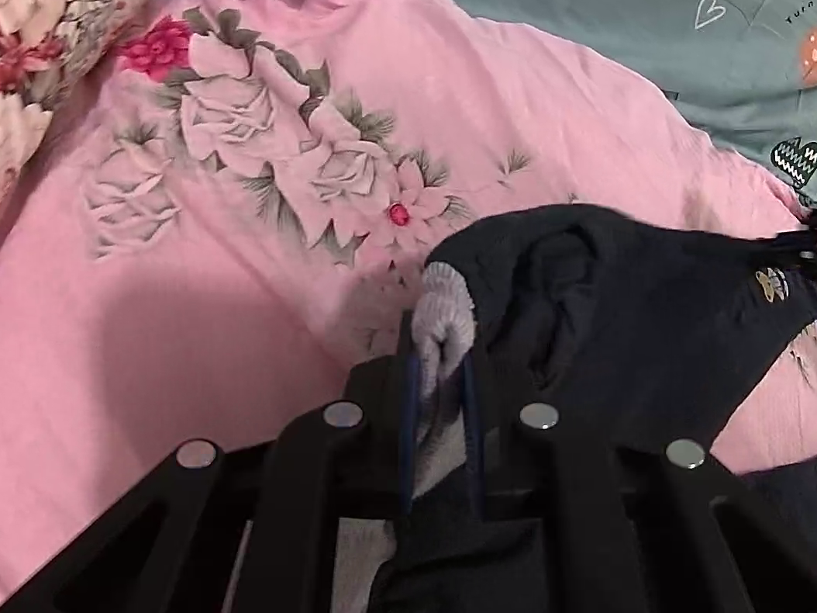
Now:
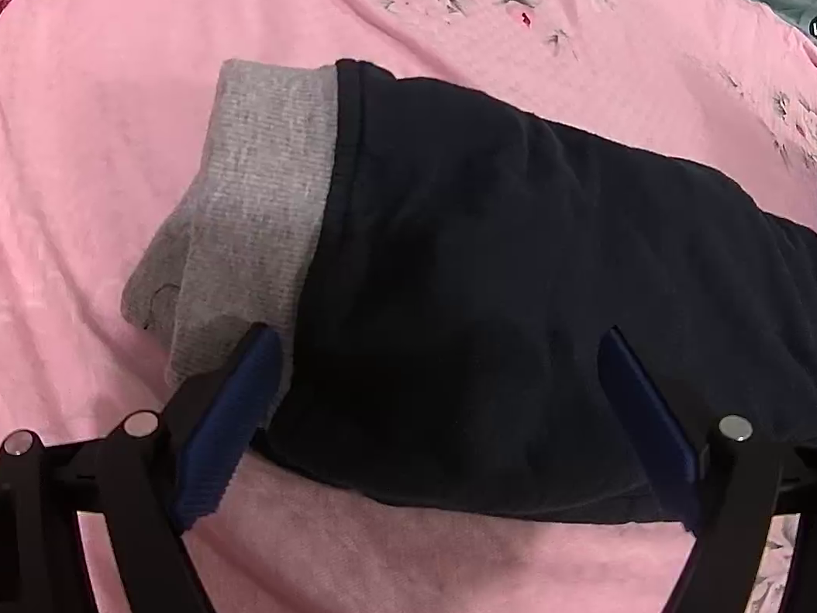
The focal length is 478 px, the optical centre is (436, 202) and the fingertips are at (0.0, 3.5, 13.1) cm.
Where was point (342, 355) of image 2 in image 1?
out of view
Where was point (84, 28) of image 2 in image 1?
[21, 417]
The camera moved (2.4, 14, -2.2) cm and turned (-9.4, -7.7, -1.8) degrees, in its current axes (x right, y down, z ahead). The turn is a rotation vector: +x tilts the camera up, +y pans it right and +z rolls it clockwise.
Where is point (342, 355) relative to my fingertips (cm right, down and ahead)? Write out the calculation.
Same point in image 1: out of view, so can't triangulate
Estimated depth ≈ 10.9 cm
Right of the camera ≈ -2.2 cm
Down from the camera ≈ 3.7 cm
From the fingertips = (right, down, depth) − fingertips = (-2.2, 3.7, 10.9) − (0.0, 3.5, 13.1) = (-2.2, 0.2, -2.2) cm
Between the fingers? maybe
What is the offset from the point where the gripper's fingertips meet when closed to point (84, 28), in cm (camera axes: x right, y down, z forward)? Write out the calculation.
Same point in image 1: (21, 417)
Lens distortion: too large to triangulate
Estimated depth ≈ 17.1 cm
Right of the camera ≈ -16.9 cm
Down from the camera ≈ -8.3 cm
From the fingertips = (right, down, depth) − fingertips = (-16.9, -8.3, 17.1) − (0.0, 3.5, 13.1) = (-16.9, -11.8, 4.0) cm
Between the fingers? no
